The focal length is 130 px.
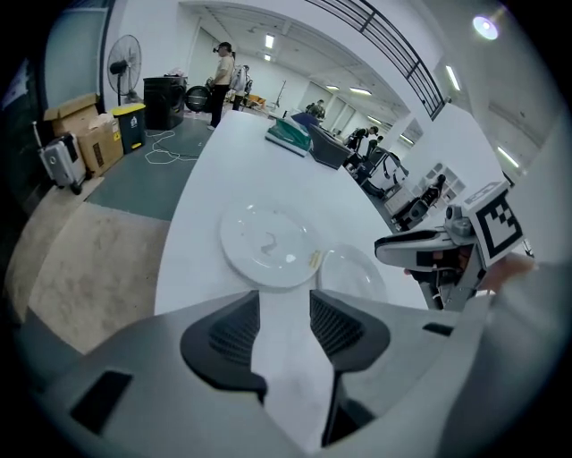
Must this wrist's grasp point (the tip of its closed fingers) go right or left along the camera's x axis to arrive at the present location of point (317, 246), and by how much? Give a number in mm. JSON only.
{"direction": "right", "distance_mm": 48}

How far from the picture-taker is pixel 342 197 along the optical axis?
384mm

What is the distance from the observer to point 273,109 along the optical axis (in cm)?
392.4

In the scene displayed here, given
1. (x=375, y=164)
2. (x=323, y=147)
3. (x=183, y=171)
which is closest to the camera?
(x=323, y=147)

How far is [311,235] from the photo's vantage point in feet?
0.738

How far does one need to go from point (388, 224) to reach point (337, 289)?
10.124ft

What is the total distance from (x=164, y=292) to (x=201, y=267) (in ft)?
0.155

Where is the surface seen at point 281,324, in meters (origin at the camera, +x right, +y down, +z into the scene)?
(-0.002, 0.108, 0.128)

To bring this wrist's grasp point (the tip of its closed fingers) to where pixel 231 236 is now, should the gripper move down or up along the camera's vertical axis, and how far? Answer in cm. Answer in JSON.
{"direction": "up", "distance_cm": 3.9}

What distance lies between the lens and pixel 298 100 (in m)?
4.412

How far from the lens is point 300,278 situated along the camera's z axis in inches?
6.48

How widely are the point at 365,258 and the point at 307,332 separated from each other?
185 millimetres

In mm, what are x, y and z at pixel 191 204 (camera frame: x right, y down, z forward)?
(-134, -31, 174)

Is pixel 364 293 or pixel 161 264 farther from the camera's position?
pixel 364 293

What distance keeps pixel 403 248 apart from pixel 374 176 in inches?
133.62

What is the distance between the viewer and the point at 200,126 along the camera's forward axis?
1941 mm

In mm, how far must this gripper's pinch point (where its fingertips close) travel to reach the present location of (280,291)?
50

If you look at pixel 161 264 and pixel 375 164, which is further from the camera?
pixel 375 164

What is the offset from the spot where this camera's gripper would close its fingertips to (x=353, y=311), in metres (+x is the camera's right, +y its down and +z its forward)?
(0.033, -0.003, -0.043)

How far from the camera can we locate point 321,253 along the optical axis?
204 millimetres

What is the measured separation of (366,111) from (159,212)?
650.0 centimetres

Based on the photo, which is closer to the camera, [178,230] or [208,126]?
[178,230]

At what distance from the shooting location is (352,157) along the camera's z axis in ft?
8.386

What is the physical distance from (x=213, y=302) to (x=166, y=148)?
212.7 cm

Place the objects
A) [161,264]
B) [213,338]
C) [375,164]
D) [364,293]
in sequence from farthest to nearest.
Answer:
[375,164] → [364,293] → [161,264] → [213,338]

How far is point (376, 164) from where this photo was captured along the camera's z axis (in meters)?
2.512

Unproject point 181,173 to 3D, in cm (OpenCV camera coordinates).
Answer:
(-103.5, -53.9, 113.5)
